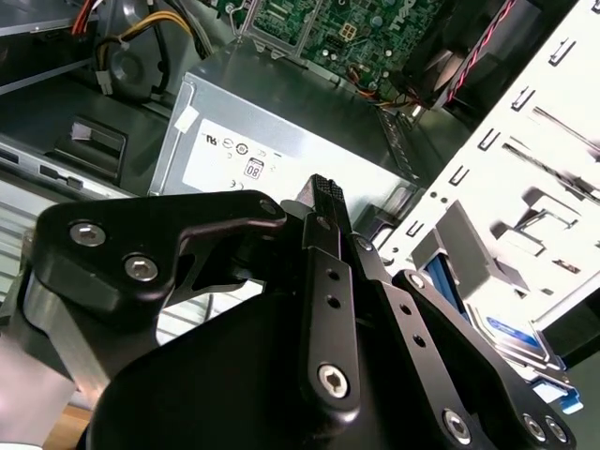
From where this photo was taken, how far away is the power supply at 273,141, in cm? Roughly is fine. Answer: approx. 20 centimeters
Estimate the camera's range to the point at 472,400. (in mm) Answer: approx. 90 millimeters
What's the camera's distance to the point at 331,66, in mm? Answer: approx. 306 millimeters
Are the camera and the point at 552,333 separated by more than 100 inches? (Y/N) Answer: N
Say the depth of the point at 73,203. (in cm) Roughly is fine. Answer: approx. 8 centimeters
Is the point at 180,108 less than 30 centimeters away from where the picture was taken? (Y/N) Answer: Y
